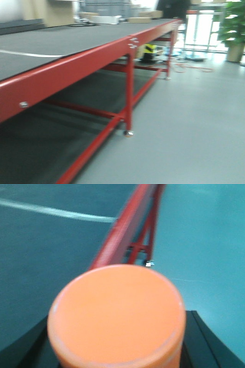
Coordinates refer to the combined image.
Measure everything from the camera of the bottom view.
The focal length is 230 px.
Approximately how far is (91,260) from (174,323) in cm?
43.5

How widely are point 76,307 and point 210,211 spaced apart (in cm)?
222.5

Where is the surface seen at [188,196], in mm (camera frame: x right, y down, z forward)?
(649, -783, 2238)

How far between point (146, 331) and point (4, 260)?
1.641ft

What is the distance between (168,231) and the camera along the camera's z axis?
6.133 feet

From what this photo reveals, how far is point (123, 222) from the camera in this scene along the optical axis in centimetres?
60.8

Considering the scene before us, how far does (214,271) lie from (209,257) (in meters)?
0.137

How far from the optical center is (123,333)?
0.264ft

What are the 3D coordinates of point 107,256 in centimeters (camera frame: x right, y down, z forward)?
(-3.4, -4.5, 51.9)

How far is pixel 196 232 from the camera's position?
1871mm

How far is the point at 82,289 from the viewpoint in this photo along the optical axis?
9.6 centimetres

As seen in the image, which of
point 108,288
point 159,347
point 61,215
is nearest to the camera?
point 159,347

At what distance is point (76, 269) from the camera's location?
1.583 ft

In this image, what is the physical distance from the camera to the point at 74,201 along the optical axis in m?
0.697

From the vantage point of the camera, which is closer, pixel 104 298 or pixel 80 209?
pixel 104 298

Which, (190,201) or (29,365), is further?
(190,201)

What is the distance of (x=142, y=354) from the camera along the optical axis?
0.240ft

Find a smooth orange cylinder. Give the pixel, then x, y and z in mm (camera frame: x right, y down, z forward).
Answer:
(115,317), at (-2, 15, 86)
